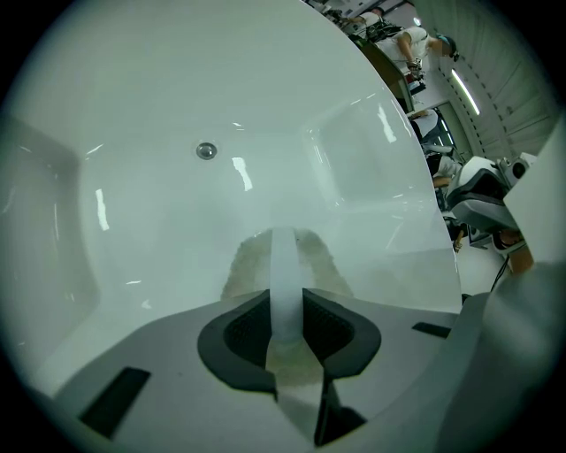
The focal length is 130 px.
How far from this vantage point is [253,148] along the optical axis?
1.473 ft

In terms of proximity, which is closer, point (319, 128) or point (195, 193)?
point (195, 193)

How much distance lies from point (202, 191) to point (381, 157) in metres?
0.736

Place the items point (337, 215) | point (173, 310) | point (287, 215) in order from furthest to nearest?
1. point (337, 215)
2. point (287, 215)
3. point (173, 310)

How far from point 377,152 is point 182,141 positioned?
2.549ft

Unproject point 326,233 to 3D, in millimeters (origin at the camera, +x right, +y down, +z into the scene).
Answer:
(201, 28, 594)

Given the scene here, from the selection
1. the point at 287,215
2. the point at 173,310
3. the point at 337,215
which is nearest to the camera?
the point at 173,310

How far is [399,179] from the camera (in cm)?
47.2

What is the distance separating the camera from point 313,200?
573mm

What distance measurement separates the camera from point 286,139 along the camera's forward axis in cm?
52.6

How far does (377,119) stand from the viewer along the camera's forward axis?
451 millimetres

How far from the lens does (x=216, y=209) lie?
37.2 cm

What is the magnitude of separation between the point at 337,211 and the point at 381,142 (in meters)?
0.402

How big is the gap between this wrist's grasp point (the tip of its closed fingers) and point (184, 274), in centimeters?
34.6

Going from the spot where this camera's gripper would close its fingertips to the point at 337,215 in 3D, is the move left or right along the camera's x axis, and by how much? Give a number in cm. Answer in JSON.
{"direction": "right", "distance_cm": 26.1}

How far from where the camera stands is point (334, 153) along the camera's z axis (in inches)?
23.61

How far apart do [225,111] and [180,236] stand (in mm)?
424

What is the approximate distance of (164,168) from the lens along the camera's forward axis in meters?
0.295

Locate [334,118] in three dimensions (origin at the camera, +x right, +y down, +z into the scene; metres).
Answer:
(0.263, -0.553, 0.542)

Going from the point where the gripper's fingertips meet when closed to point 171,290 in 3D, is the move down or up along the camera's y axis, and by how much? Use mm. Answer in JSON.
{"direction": "down", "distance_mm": 119}

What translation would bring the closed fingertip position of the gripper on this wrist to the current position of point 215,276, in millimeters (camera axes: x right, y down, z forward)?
(-202, 89, 238)

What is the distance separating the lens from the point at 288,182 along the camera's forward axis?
1.691ft

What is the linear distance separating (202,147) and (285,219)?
37.7 cm

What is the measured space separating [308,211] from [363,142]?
44.0 cm

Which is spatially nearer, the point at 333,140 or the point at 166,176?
the point at 166,176

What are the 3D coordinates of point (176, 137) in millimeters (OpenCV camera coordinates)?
(-334, -282, 307)

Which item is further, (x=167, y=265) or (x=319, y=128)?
(x=319, y=128)
